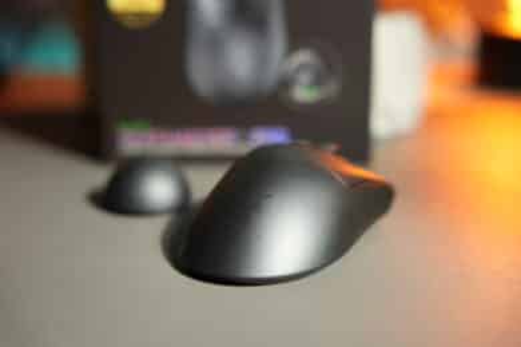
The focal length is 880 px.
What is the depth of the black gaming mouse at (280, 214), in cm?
42.0
